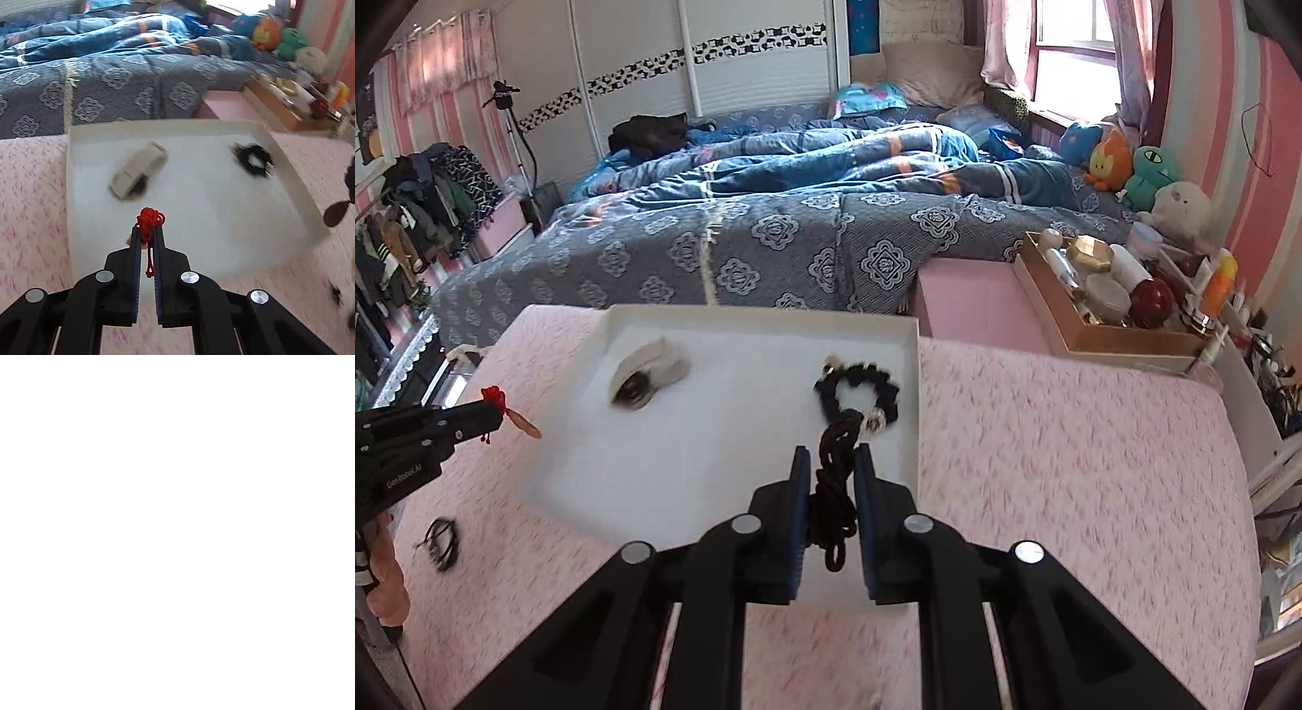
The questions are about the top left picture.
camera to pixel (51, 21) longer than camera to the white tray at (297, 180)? Yes.
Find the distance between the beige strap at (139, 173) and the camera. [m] 0.252
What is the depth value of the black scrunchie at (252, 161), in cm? 35.9
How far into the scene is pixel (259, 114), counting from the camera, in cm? 65.9
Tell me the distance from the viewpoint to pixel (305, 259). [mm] 267
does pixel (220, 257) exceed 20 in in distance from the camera No.
